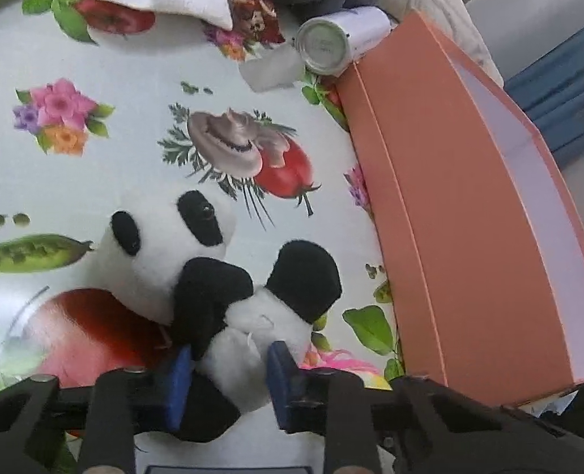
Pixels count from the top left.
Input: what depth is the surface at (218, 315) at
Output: About 6 inches
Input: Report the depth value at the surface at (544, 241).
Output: About 19 inches
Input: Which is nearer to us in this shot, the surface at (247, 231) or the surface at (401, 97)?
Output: The surface at (247, 231)
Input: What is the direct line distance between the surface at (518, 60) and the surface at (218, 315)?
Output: About 102 inches
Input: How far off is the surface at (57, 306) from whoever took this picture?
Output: About 6 inches
